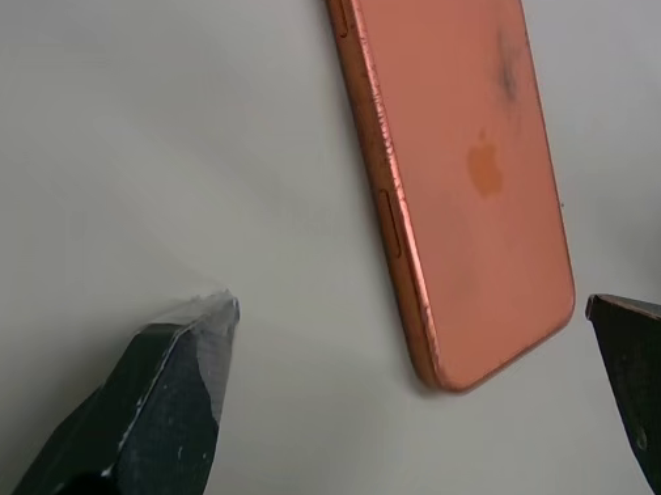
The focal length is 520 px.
Which has more distance from the camera: point (x=516, y=174) or point (x=304, y=266)? -> point (x=516, y=174)
Of point (x=474, y=267) and point (x=24, y=380), which is a longer way from the camera? -> point (x=474, y=267)
Camera distance of point (x=304, y=166)? -> 12.3cm
How far apart are point (x=474, y=267) and point (x=283, y=12) in real space, point to point? -> 8.0cm
I'd like the distance from the camera to point (x=17, y=386). -> 8.5cm
Guess how far point (x=283, y=12) is from the lens. -> 12.3cm
